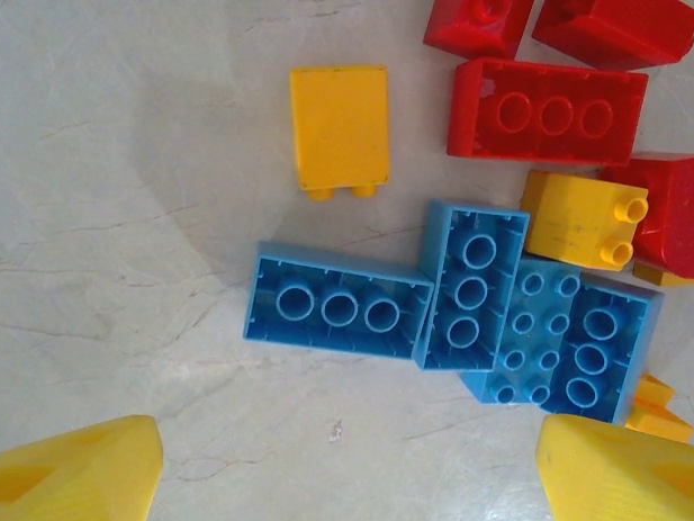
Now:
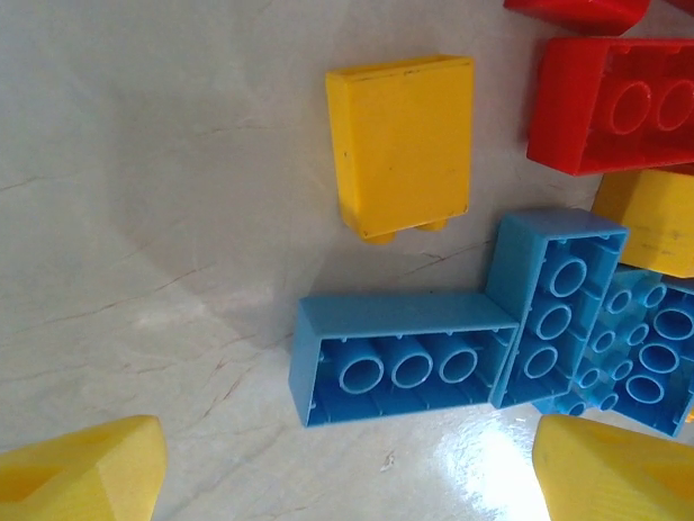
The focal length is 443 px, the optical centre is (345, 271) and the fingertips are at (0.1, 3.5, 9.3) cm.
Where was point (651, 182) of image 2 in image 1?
[556, 184]
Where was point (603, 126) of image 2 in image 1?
[493, 124]
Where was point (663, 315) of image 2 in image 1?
[591, 315]
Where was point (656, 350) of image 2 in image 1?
[589, 352]
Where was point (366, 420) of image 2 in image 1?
[297, 347]
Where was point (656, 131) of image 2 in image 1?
[543, 135]
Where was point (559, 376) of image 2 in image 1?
[484, 352]
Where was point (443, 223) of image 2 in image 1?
[372, 191]
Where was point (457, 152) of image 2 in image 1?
[375, 132]
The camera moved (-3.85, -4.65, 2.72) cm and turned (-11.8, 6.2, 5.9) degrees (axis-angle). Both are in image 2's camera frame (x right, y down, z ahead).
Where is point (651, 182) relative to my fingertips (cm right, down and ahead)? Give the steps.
Match in image 1: (556, 184)
Lens distortion: small
Without the rotation = (556, 184) rotated by (11.8, -6.2, -5.9) degrees = (497, 70)
Parallax in x = 497 − 651 = -154 px
Pixels from centre = 497 − 345 = 152 px
Depth = (focal length × move right − pixels from centre × move ahead) / parallax = (443 × (-3.85) − 152 × 2.72) / (-154) = (-1705.55 − 413.44) / (-154) = -2118.99 / (-154) = 13.8 cm
Right of the camera ≈ 9.7 cm
Down from the camera ≈ -2.8 cm
Offset = (right, down, depth) − fingertips = (9.7, -2.8, 13.8) − (0.1, 3.5, 9.3) = (9.6, -6.3, 4.5) cm
Between the fingers? no
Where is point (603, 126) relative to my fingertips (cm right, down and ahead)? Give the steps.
Match in image 1: (493, 124)
Lens distortion: small
Without the rotation = (493, 124) rotated by (11.8, -6.2, -5.9) degrees = (431, 6)
Parallax in x = 431 − 603 = -172 px
Pixels from centre = 431 − 345 = 86 px
Depth = (focal length × move right − pixels from centre × move ahead) / parallax = (443 × (-3.85) − 86 × 2.72) / (-172) = (-1705.55 − 233.92) / (-172) = -1939.47 / (-172) = 11.3 cm
Right of the camera = (x − centre x) × depth / focal length = (603 − 345) × 11.3 / 443 = 6.6 cm
Down from the camera = (y − centre y) × depth / focal length = (126 − 271) × 11.3 / 443 = -3.7 cm
Offset = (right, down, depth) − fingertips = (6.6, -3.7, 11.3) − (0.1, 3.5, 9.3) = (6.5, -7.2, 2.0) cm
Between the fingers? no
